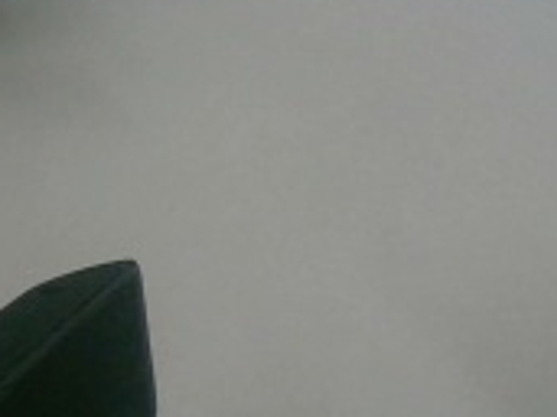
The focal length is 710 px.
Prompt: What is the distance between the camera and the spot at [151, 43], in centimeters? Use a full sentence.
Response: The spot at [151, 43] has a depth from the camera of 28.7cm.

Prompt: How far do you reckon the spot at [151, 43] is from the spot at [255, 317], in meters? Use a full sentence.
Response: The vector from the spot at [151, 43] to the spot at [255, 317] has a length of 0.148m.

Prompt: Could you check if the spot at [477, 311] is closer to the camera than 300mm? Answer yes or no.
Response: Yes

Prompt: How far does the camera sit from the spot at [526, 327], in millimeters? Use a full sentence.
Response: Along the camera's viewing axis, the spot at [526, 327] is 155mm out.

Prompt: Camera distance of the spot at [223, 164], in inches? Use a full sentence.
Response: The camera sees the spot at [223, 164] at a depth of 8.8in.

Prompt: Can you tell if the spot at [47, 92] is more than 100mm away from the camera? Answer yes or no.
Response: Yes

